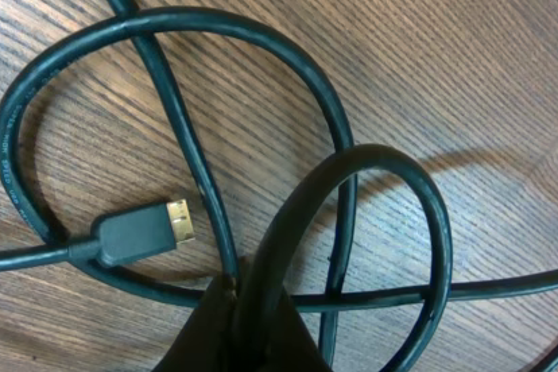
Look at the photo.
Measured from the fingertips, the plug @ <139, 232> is 1.7 inches away.
